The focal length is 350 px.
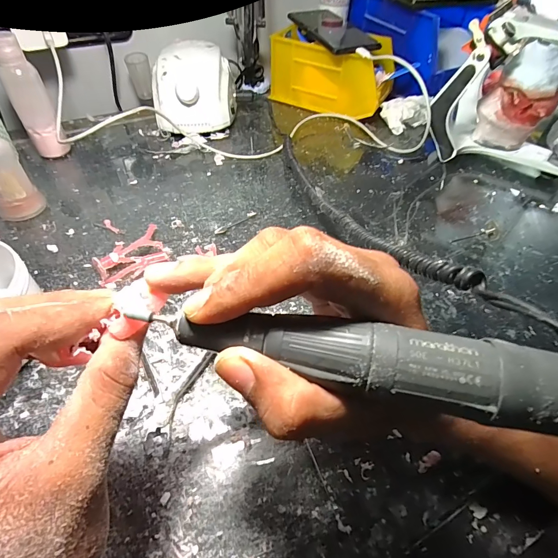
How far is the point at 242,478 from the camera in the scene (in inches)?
8.53

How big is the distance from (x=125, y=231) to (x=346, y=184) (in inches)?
10.11

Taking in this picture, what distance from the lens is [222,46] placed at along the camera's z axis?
545 millimetres

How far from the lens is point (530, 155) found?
44.6 cm

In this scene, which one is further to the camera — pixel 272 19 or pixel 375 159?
pixel 272 19

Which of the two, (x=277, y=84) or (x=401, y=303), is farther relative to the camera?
(x=277, y=84)

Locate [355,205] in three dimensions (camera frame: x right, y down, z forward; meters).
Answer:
(0.087, -0.084, 0.399)

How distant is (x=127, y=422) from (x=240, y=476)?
0.275ft

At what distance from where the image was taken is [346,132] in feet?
1.629

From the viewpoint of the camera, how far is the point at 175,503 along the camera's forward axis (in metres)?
0.206

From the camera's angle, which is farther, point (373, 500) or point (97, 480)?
point (373, 500)

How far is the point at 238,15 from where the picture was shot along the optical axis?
478 millimetres

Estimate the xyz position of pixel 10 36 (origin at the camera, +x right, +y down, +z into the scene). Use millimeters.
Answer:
(-267, -241, 347)

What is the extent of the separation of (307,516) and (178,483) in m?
0.080

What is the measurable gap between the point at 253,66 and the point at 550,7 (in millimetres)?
714

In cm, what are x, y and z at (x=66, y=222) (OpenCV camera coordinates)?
(-21.9, -5.9, 36.0)

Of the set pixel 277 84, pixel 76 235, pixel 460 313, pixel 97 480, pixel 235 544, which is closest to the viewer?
pixel 97 480

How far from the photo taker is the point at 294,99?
54.8cm

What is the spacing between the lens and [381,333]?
120 millimetres

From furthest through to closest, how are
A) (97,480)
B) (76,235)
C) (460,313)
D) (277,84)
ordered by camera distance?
(277,84) > (76,235) > (460,313) > (97,480)

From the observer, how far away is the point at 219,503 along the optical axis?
0.208 metres

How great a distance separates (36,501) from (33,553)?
1.5cm

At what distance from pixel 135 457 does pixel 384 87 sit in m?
0.557
